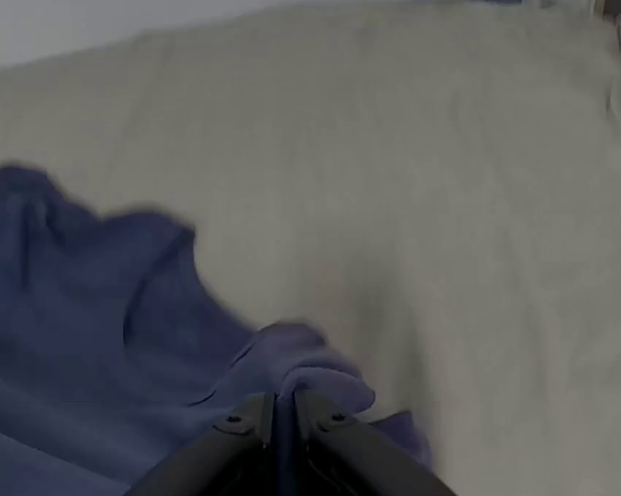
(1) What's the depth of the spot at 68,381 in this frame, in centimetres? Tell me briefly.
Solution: The depth is 23.6 centimeters.
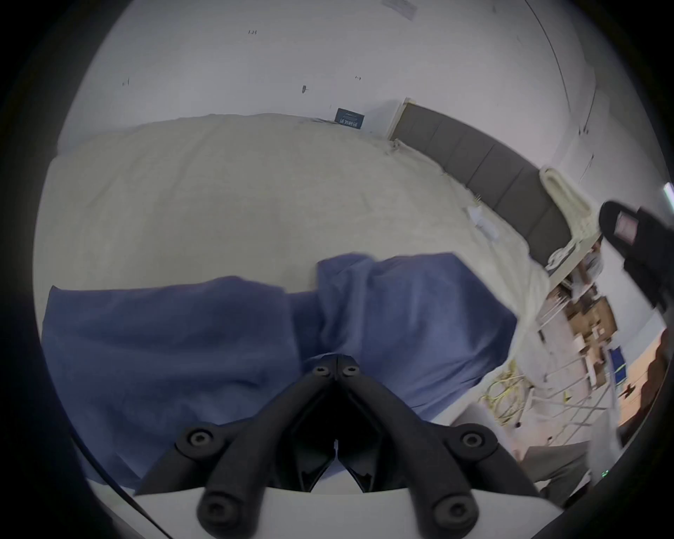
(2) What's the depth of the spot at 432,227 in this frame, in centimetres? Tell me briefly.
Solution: The depth is 35.9 centimeters.
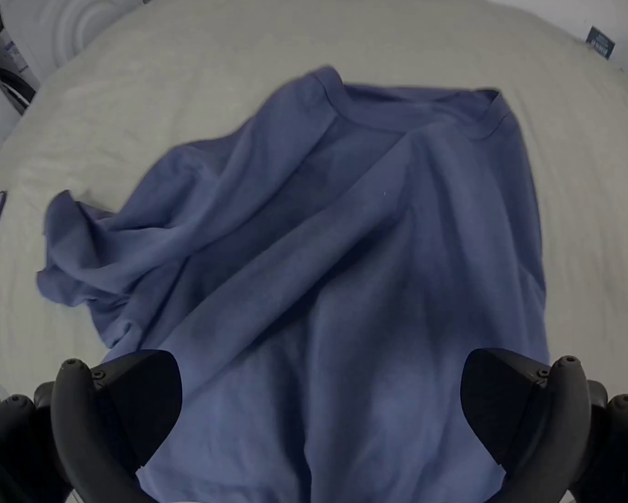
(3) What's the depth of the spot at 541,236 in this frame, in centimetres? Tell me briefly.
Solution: The depth is 15.2 centimeters.
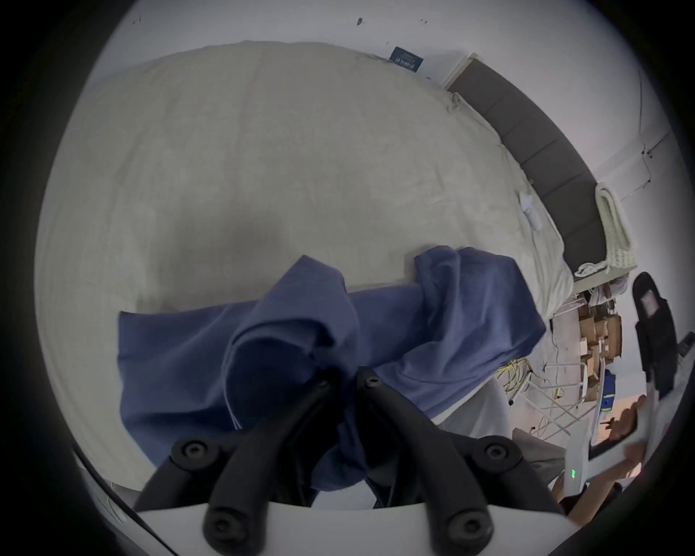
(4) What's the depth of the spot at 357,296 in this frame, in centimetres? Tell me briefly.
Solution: The depth is 16.9 centimeters.
